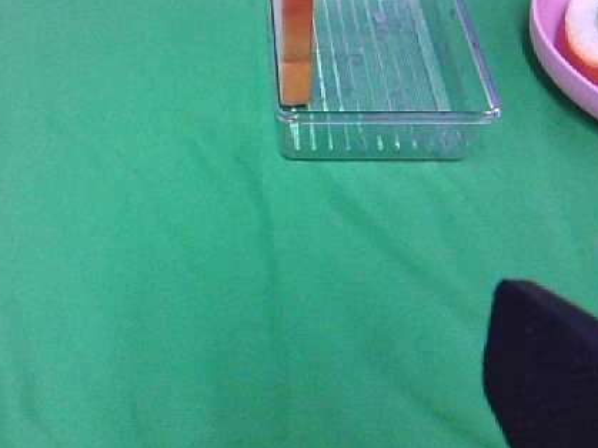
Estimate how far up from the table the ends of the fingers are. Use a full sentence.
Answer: The fingertips are 24.5 centimetres off the table.
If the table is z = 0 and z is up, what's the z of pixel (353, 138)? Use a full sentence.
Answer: Relative to the table, the height of pixel (353, 138) is 1.5 centimetres.
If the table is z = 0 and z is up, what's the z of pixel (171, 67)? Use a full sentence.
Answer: Relative to the table, the height of pixel (171, 67) is 0.0 centimetres.
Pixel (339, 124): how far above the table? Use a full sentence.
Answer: Measured up from the table, pixel (339, 124) is at 2.5 centimetres.
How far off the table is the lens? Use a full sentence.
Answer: The lens's height over the table is 35.8 centimetres.
